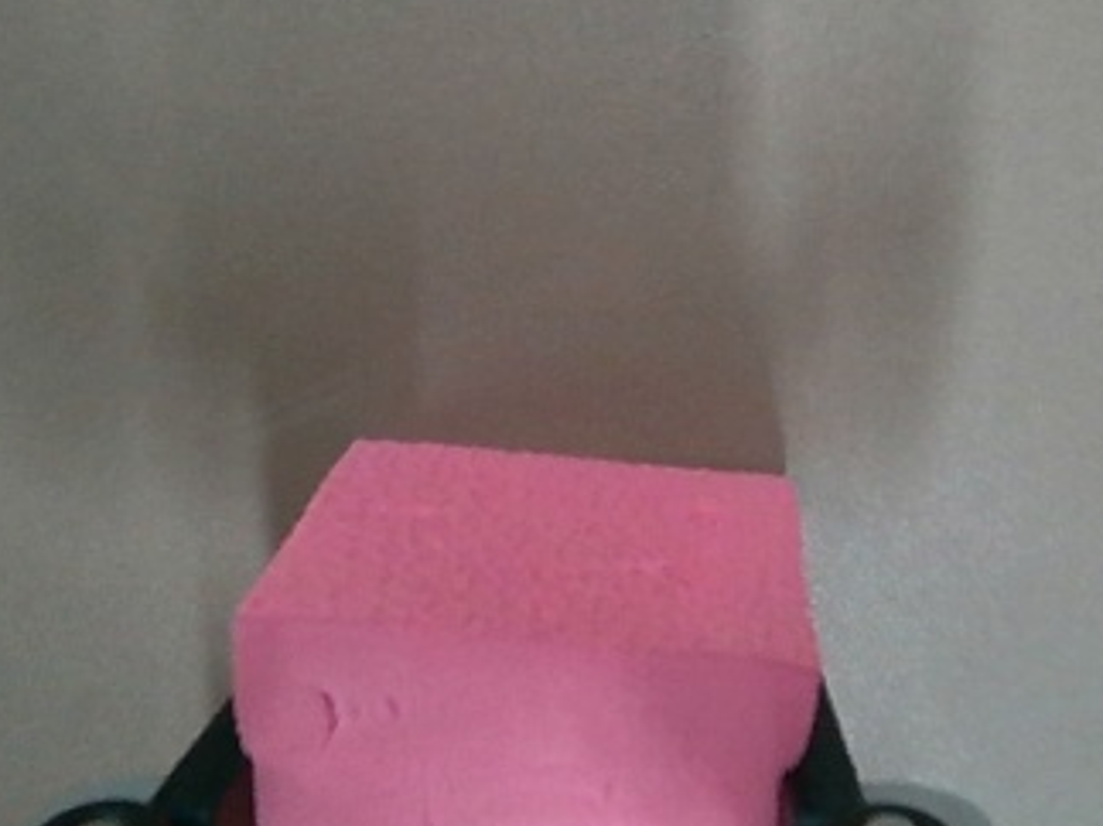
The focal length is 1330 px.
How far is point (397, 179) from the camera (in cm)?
17.5
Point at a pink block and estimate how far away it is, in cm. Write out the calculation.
Location: (527, 674)
Edge pixels: (250, 753), (782, 770)
Size in the image = sqrt((782 - 250)^2 + (770 - 753)^2) = 532 px
Real size ≈ 5.2 cm
Depth = focal length * real size / size in the image = 1330 * 5.2 / 532 = 13.0 cm
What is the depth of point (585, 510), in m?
0.157
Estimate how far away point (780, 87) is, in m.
0.173
